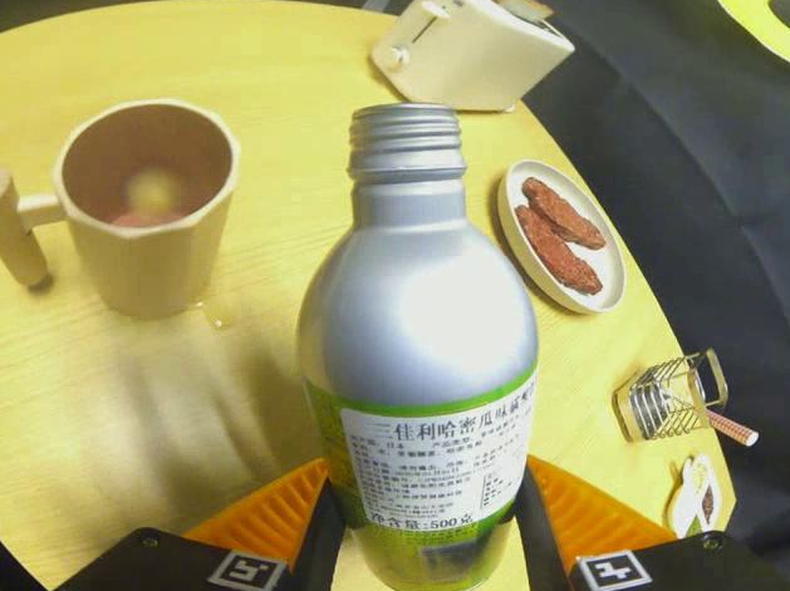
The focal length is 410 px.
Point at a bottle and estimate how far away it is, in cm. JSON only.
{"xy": [421, 336], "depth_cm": 8.0}
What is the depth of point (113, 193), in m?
0.179
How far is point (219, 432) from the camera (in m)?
0.202
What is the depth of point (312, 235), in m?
0.292
